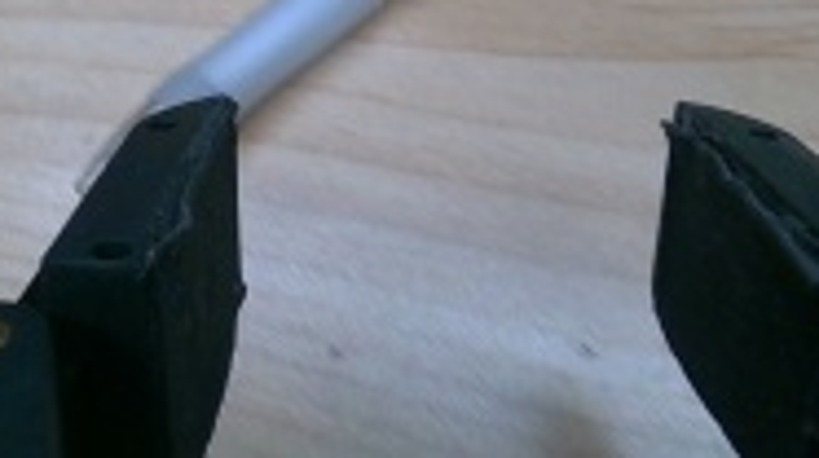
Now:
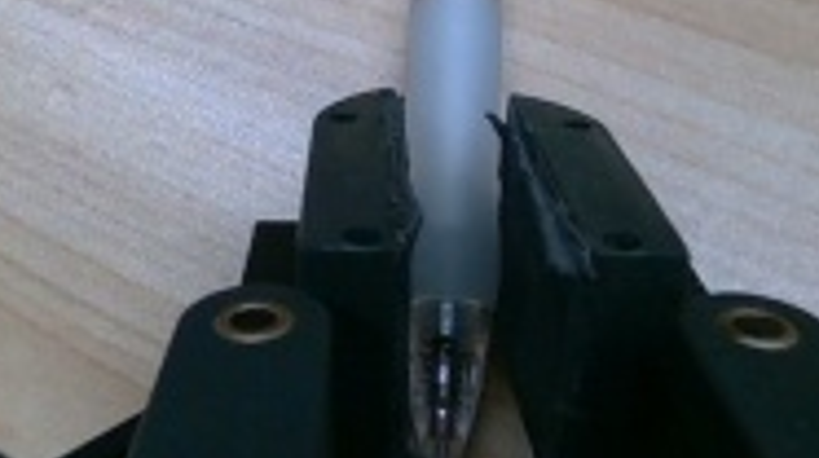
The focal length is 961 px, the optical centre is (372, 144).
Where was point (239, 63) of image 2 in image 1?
hidden
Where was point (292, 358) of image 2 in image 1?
on the gripper
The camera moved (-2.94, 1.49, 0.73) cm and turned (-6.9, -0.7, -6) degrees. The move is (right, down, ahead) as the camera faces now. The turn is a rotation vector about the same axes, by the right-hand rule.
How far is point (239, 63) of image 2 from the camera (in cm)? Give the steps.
In image 1: hidden, so can't triangulate
Depth by eye: about 12.4 cm
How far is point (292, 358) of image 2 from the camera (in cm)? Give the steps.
In image 1: it moves with the camera, so can't triangulate
Depth by eye: about 6.7 cm
